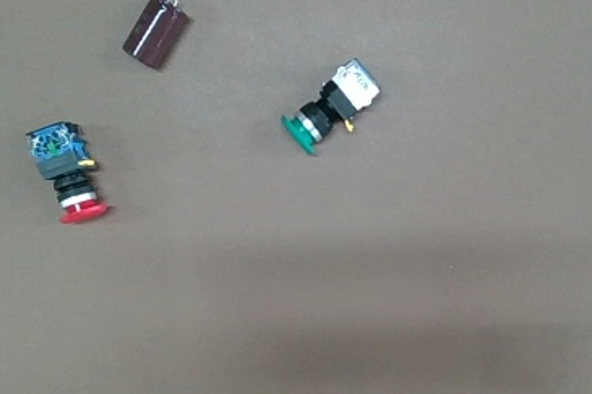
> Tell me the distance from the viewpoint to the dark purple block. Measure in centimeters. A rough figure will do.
Approximately 49 centimeters.
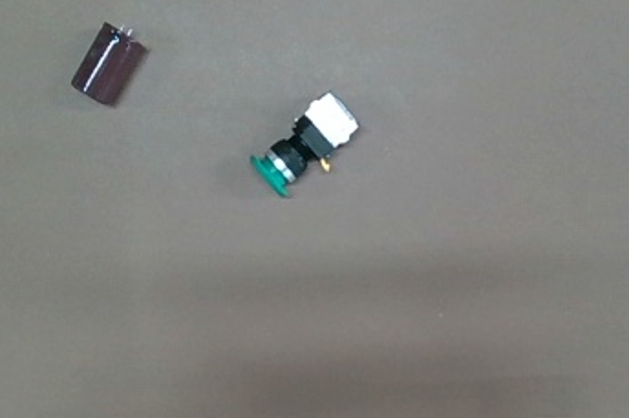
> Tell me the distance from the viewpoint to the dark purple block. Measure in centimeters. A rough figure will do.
Approximately 49 centimeters.
